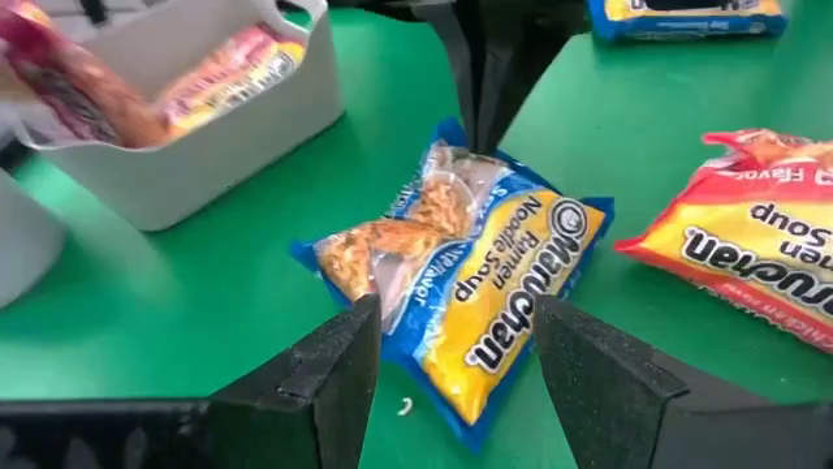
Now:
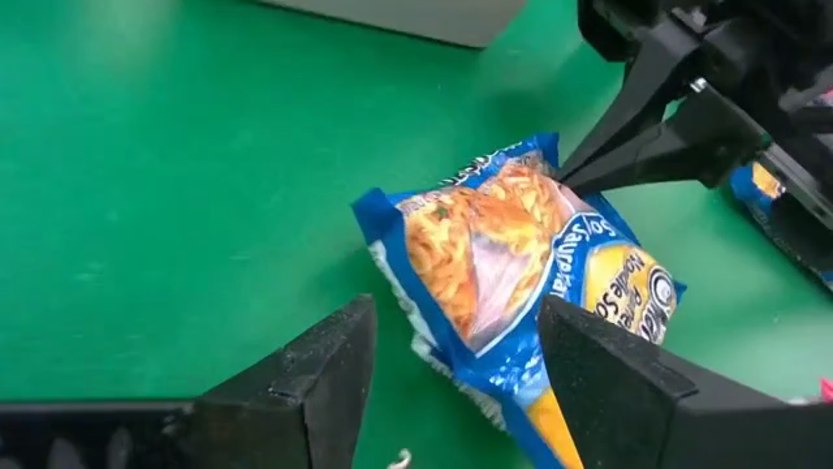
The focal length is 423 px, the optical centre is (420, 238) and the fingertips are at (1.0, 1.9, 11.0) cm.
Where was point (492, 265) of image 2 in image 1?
[387, 270]
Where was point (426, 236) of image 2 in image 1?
[337, 261]
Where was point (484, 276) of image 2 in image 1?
[381, 280]
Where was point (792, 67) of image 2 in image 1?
out of view
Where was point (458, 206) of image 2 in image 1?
[364, 234]
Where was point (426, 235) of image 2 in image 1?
[337, 260]
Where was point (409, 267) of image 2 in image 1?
[333, 284]
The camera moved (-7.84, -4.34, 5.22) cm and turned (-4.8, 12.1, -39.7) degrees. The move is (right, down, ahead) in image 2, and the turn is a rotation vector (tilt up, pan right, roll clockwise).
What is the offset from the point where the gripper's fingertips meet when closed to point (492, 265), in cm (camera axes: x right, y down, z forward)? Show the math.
Same point in image 1: (387, 270)
Lens distortion: small
Corrected for the turn = (387, 270) rotated by (4.8, -12.1, 39.7) degrees = (300, 177)
Disparity in x = 300 - 492 = -192 px
Pixels from centre = 300 - 420 = -120 px
Depth = (focal length * move right - pixels from centre * move ahead) / disparity = (423 * (-7.84) - (-120) * 5.22) / (-192) = (-3316.32 - (-626.4)) / (-192) = -2689.92 / (-192) = 14.0 cm
Right of the camera = (x - centre x) * depth / focal length = (492 - 420) * 14.0 / 423 = 2.4 cm
Down from the camera = (y - centre y) * depth / focal length = (265 - 238) * 14.0 / 423 = 0.9 cm
Offset = (right, down, depth) - fingertips = (2.4, 0.9, 14.0) - (1.0, 1.9, 11.0) = (1.4, -1.0, 3.0) cm
Between the fingers? no
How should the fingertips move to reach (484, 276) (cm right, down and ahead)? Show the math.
Same point in image 1: (381, 280)
Lens distortion: small
Corrected for the turn = (381, 280) rotated by (4.8, -12.1, 39.7) degrees = (288, 181)
Disparity in x = 288 - 484 = -196 px
Pixels from centre = 288 - 420 = -132 px
Depth = (focal length * move right - pixels from centre * move ahead) / disparity = (423 * (-7.84) - (-132) * 5.22) / (-196) = (-3316.32 - (-689.04)) / (-196) = -2627.28 / (-196) = 13.4 cm
Right of the camera = (x - centre x) * depth / focal length = (484 - 420) * 13.4 / 423 = 2.0 cm
Down from the camera = (y - centre y) * depth / focal length = (276 - 238) * 13.4 / 423 = 1.2 cm
Offset = (right, down, depth) - fingertips = (2.0, 1.2, 13.4) - (1.0, 1.9, 11.0) = (1.0, -0.7, 2.4) cm
Between the fingers? no
